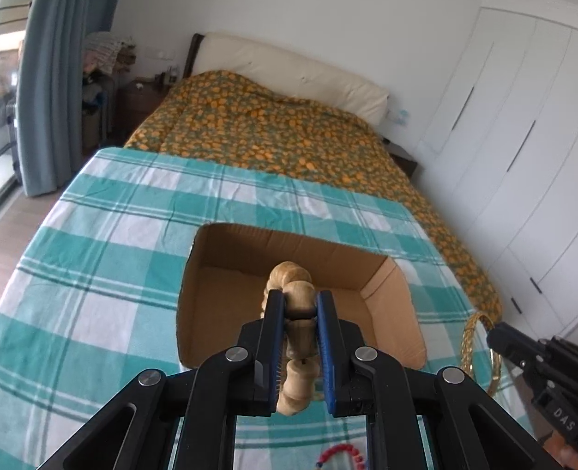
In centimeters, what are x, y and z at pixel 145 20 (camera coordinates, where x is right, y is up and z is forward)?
(-119.5, 172.5, 160.9)

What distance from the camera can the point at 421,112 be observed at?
2.491 meters

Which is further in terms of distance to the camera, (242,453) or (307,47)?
(307,47)

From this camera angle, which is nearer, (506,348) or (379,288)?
(506,348)

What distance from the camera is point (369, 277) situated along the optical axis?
46.2 cm

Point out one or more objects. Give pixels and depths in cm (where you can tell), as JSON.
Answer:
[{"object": "tablecloth", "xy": [84, 290], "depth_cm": 30.9}, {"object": "cardboard box", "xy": [227, 253], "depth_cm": 40.0}, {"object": "wooden bead bracelet", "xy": [298, 290]}]

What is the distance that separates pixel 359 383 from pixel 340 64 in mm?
2566

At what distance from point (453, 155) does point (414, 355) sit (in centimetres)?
252.0

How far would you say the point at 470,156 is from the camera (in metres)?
2.062

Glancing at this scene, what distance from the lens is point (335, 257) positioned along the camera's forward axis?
424mm

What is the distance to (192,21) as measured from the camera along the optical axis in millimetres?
1698

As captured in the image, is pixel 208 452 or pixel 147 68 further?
pixel 147 68

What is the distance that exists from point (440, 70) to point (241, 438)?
3092 millimetres

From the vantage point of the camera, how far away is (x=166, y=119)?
1.450 metres

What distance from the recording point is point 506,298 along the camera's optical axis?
1592mm

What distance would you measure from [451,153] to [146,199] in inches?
103.04

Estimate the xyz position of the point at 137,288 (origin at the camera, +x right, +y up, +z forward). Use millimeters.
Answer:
(-208, -74, 350)

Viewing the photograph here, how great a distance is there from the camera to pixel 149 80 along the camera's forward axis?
194.3cm
